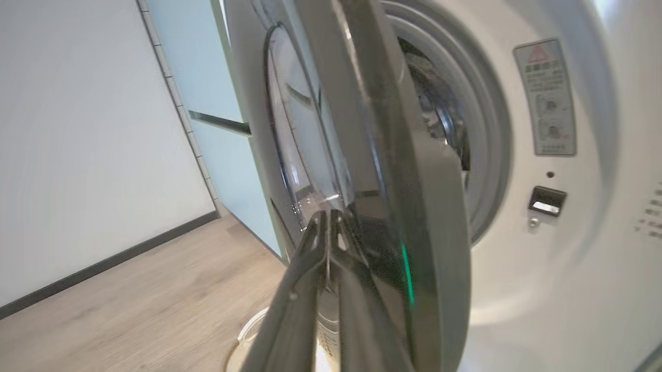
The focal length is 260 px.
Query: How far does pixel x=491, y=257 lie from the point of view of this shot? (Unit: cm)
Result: 24.8
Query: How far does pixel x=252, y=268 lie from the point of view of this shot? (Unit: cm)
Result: 87.4
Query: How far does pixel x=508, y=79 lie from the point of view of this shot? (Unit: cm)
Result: 18.0
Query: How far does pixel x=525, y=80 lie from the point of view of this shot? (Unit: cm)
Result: 17.2
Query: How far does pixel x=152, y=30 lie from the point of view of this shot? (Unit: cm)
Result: 83.5
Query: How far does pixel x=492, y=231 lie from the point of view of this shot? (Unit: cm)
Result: 23.7
